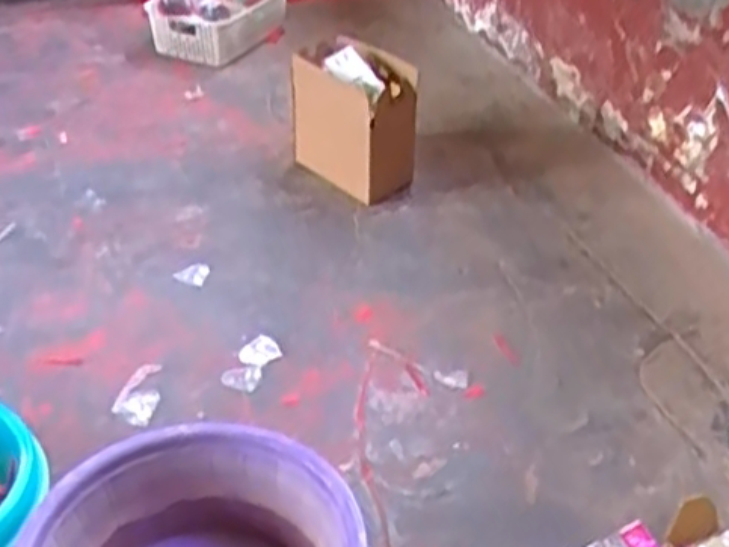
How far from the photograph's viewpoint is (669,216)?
4.660 feet

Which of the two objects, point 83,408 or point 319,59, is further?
point 319,59

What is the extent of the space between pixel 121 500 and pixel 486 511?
1.207 feet

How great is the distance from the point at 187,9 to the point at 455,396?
3.047 ft

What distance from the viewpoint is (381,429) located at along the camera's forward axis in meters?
1.058

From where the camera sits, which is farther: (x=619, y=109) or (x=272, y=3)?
(x=272, y=3)

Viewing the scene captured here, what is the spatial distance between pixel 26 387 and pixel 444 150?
727 mm

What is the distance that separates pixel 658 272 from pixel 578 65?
440mm

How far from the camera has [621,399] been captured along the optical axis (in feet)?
3.602

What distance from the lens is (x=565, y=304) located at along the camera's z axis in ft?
4.039

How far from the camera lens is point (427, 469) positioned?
3.346 feet

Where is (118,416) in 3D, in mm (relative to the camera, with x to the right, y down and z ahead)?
(-276, 160, 1060)

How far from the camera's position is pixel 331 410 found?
1.118 meters

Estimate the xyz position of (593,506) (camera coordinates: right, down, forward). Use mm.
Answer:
(241, 245, 994)

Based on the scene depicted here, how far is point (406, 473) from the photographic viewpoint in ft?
3.316

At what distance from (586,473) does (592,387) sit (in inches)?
5.03

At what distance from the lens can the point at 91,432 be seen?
1.050m

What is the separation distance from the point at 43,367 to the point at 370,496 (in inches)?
17.86

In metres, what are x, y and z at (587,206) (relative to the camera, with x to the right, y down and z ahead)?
(0.330, -0.099, 1.397)

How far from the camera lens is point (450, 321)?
1.204 meters

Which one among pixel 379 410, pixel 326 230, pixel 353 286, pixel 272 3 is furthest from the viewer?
pixel 272 3

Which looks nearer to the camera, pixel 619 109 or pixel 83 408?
pixel 83 408

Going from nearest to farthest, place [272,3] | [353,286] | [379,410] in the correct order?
[379,410] < [353,286] < [272,3]
